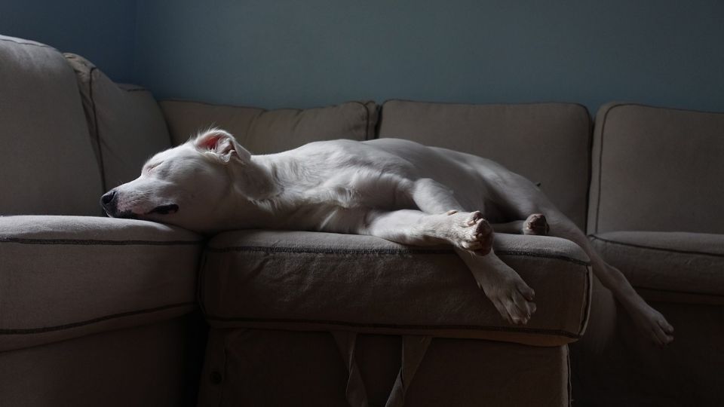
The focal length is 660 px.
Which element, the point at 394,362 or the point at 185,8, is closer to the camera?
the point at 394,362

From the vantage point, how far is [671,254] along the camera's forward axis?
196 cm

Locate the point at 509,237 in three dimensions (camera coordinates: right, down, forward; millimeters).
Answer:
(334, 76, 1488)

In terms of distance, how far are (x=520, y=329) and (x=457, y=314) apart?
0.13m

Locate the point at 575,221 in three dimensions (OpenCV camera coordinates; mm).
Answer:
(862, 71, 2648)

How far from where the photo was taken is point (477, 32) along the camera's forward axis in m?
3.11

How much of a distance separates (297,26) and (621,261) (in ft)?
6.62

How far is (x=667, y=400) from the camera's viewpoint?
1949mm

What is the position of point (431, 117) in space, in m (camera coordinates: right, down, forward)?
(0.30, -0.37, 2.82)

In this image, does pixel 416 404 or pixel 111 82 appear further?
pixel 111 82

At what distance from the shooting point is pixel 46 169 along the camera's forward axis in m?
1.94

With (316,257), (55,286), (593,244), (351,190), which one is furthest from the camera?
(593,244)

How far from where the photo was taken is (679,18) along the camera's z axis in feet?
9.59

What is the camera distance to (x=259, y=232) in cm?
166

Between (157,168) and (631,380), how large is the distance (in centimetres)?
153

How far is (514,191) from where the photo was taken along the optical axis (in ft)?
7.29

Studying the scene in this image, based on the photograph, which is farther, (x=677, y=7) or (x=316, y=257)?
(x=677, y=7)

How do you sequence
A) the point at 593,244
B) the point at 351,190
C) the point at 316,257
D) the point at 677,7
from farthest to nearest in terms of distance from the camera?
the point at 677,7 → the point at 593,244 → the point at 351,190 → the point at 316,257

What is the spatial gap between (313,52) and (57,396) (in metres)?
2.34

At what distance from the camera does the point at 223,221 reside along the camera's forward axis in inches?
69.5

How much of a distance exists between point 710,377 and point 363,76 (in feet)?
6.64

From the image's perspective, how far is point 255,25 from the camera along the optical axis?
3391mm

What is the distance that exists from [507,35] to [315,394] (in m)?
2.15
